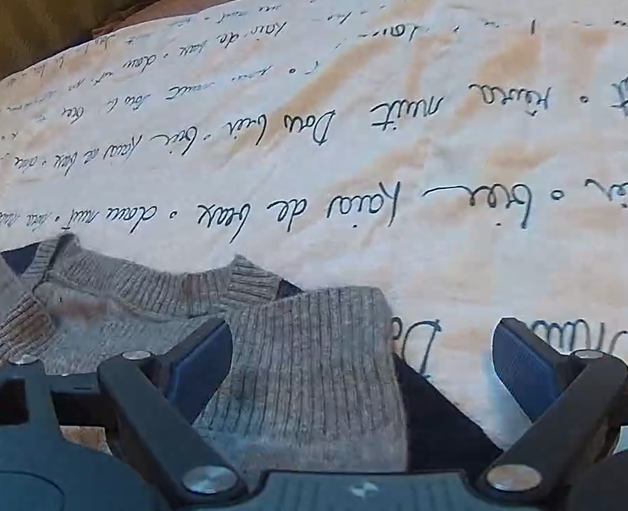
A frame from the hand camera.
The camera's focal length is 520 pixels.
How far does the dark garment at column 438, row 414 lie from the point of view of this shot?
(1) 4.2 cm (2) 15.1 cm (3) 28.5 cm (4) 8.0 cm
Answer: (2) 15.1 cm
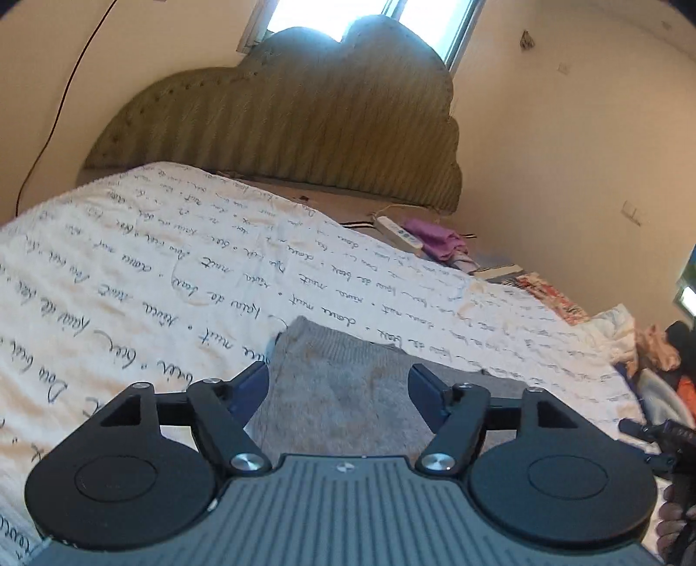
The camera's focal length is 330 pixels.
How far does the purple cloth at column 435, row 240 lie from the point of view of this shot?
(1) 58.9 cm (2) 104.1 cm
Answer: (2) 104.1 cm
